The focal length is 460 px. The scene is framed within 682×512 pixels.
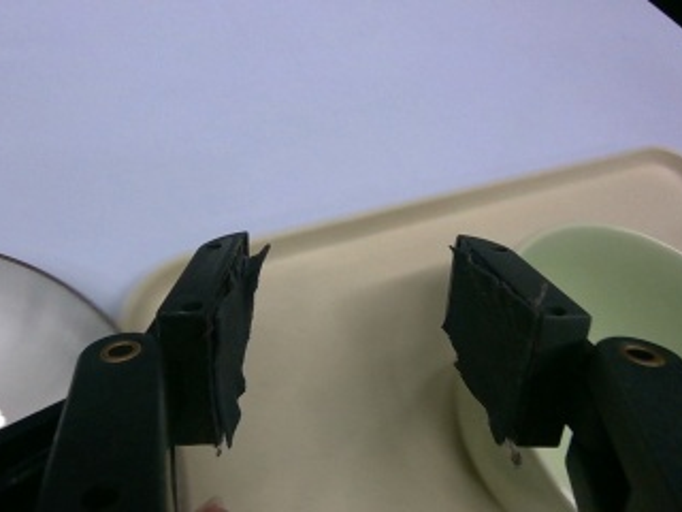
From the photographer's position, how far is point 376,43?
0.331m

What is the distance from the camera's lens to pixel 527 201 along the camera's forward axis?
0.276 m

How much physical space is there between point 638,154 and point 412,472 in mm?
271

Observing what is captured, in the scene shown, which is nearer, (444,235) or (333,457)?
(333,457)

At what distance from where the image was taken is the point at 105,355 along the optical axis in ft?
0.221

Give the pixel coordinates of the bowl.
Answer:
(648, 289)

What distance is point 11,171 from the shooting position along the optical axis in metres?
0.195

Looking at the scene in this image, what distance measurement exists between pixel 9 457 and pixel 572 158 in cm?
34.0

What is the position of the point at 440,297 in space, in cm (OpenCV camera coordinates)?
(4.6, 2.0, 22.1)

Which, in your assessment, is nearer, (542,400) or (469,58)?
(542,400)

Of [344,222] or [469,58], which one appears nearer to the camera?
[344,222]

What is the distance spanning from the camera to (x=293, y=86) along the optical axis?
10.99 inches

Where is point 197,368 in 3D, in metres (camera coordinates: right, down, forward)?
(-0.024, 0.018, 0.074)

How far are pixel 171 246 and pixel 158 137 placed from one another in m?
0.066

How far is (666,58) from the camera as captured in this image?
17.73 inches

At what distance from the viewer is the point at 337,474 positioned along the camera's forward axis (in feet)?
0.546

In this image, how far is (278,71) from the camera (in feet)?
0.931

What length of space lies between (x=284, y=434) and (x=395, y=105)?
0.214 metres
